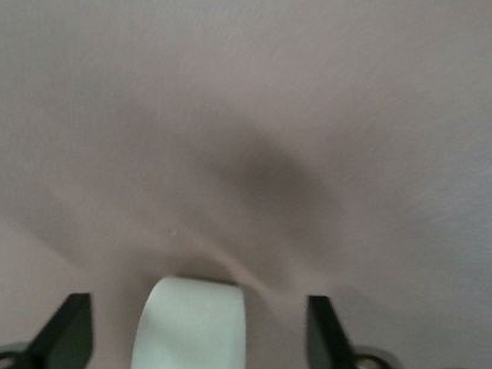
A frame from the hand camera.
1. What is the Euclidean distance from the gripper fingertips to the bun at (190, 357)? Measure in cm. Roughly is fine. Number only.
2
